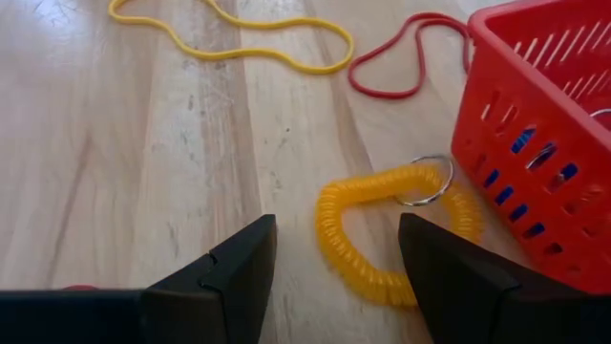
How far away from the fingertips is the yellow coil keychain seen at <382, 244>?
Estimated at 1.7 centimetres.
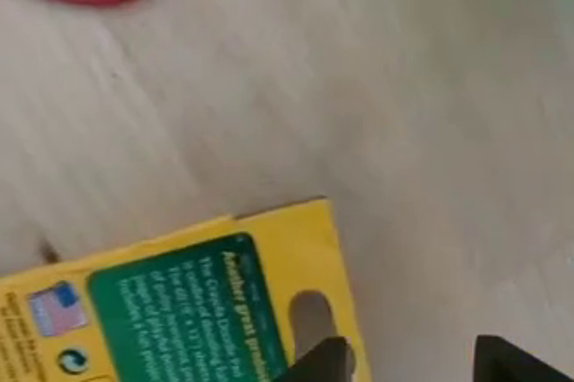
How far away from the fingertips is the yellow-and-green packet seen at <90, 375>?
Estimated at 6.7 centimetres.
